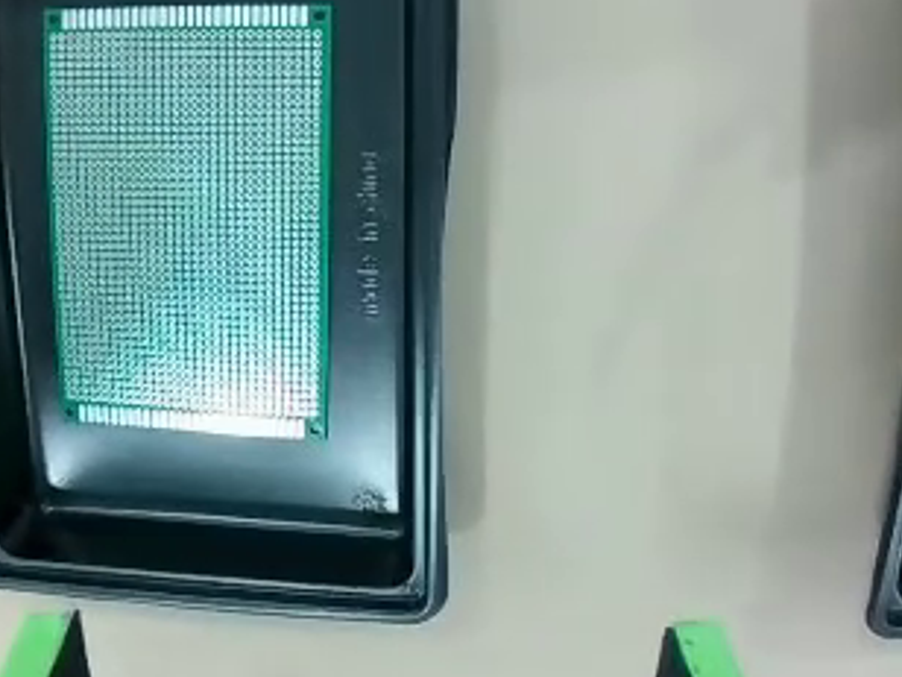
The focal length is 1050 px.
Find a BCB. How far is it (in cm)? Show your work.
Location: (191, 224)
Opposite edges: (187, 7), (187, 429)
Size in pixels = 429 - 7 = 422 px
Physical size ≈ 11.9 cm
Distance from the camera = focal length * physical size / size in pixels = 1050 * 11.9 / 422 = 29.6 cm
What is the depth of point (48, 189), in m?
0.285
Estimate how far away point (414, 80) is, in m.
0.240
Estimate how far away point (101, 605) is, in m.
0.325
